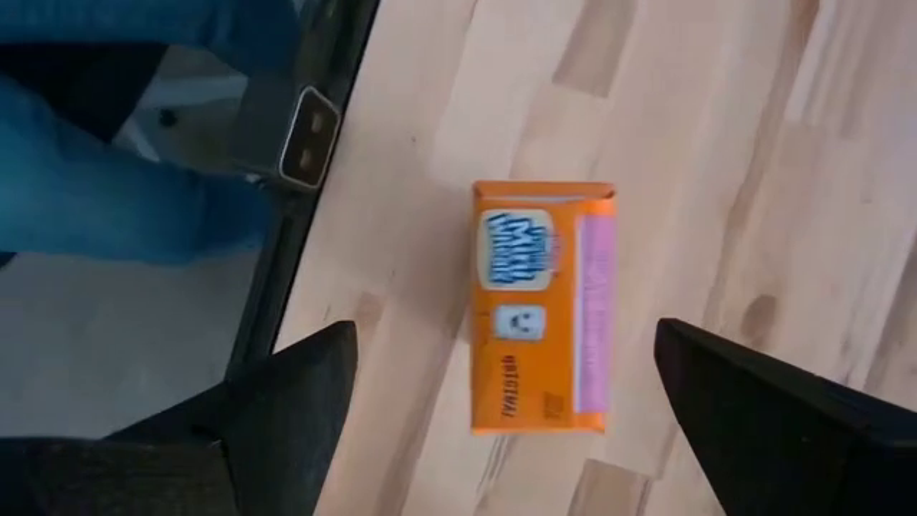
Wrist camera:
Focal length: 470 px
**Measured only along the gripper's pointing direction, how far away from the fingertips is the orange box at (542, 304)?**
18 millimetres

